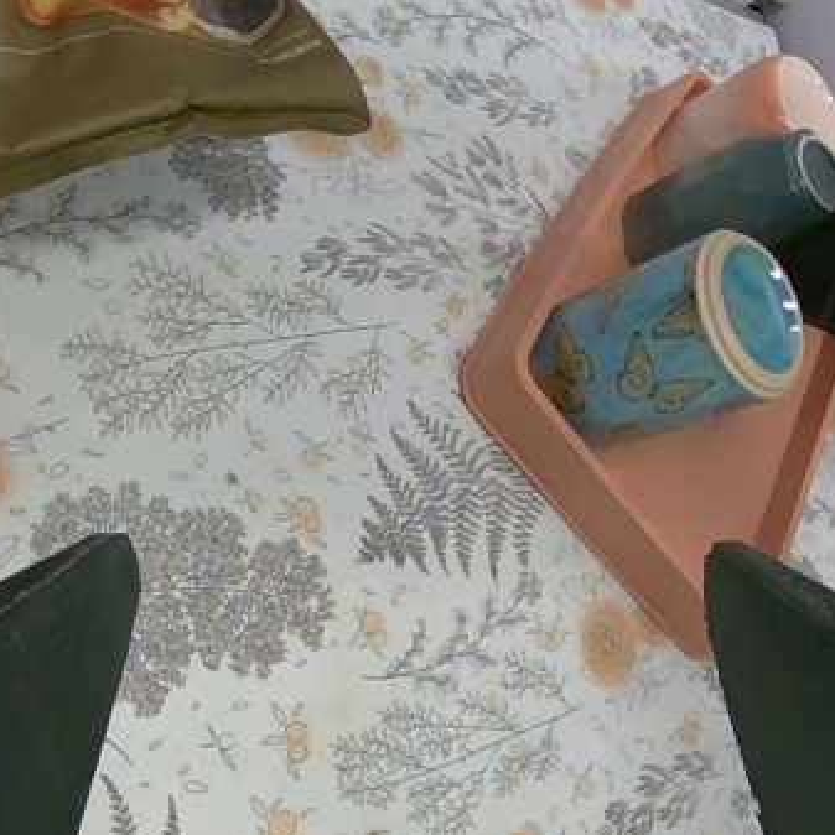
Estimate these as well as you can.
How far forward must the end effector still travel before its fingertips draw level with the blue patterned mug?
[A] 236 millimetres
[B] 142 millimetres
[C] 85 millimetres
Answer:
[A]
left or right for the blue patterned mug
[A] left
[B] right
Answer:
[B]
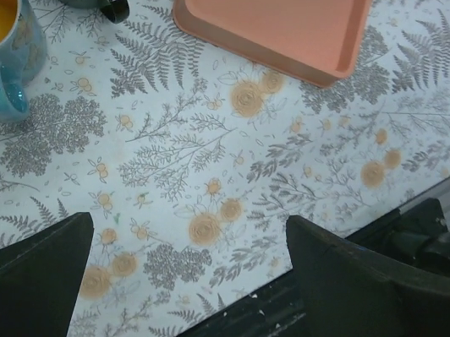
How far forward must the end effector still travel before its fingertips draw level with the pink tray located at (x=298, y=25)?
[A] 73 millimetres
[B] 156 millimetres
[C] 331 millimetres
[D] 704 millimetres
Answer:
[C]
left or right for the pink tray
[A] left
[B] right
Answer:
[B]
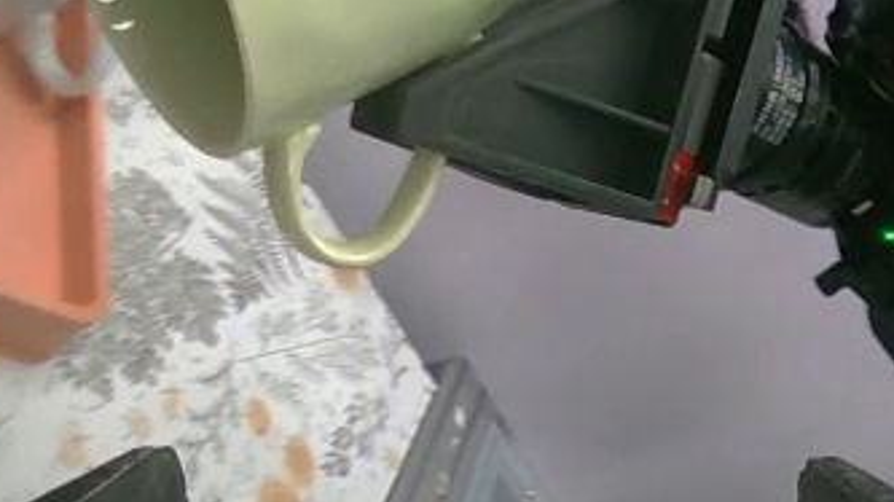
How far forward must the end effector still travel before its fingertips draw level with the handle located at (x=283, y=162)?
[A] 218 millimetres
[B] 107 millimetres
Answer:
[B]
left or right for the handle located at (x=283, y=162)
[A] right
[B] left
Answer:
[B]
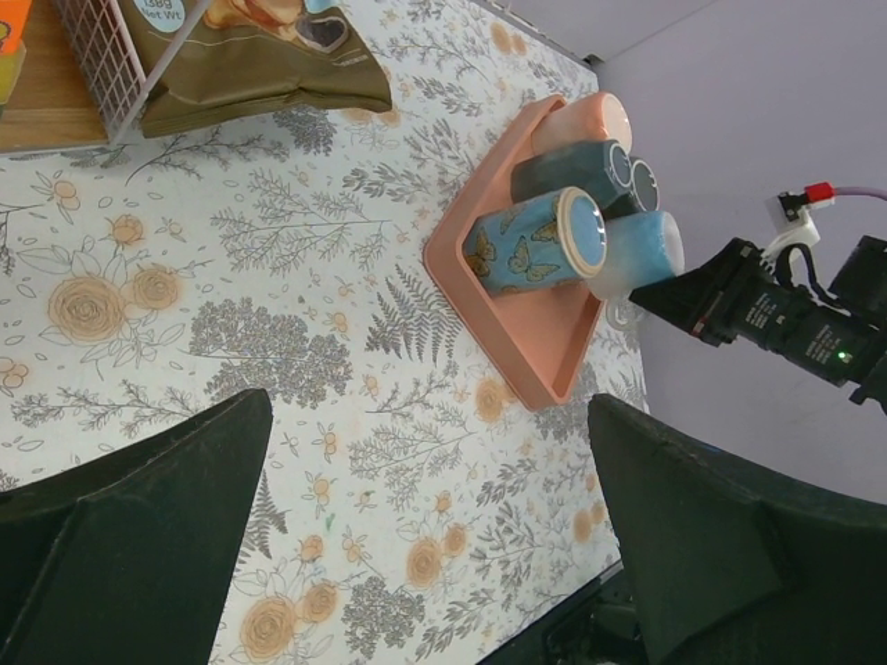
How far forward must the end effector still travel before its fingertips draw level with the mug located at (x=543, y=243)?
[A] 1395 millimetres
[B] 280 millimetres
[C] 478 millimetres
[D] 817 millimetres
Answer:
[B]
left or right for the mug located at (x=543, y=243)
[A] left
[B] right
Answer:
[B]
